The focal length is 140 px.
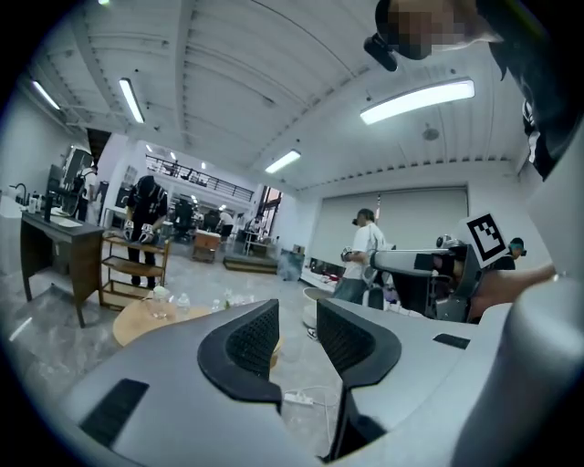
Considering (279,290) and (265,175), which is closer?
(279,290)

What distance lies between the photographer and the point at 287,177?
3.853m

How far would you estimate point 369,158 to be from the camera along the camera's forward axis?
220.0cm

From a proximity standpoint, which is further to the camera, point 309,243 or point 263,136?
point 309,243

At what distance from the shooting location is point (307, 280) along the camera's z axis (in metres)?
3.561

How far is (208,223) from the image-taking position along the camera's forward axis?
146.47 inches

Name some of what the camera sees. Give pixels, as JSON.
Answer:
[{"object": "table", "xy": [136, 322]}]

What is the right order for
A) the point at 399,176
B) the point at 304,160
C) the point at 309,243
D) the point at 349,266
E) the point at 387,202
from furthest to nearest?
the point at 309,243
the point at 304,160
the point at 387,202
the point at 399,176
the point at 349,266

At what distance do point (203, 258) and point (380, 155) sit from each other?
447.5 cm

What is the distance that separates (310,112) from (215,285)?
3.086m

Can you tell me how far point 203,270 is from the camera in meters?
2.605

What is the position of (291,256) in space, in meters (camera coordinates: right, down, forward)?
(-0.100, 0.645, 3.570)

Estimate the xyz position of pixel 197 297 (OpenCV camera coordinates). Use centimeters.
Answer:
(-134.8, 90.7, 156.6)

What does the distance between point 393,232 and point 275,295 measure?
2566 mm

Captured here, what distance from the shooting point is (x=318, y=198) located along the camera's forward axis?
12.853ft

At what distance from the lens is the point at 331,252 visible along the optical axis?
3372 mm

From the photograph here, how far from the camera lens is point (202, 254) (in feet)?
10.129

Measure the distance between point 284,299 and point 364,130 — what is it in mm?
3042
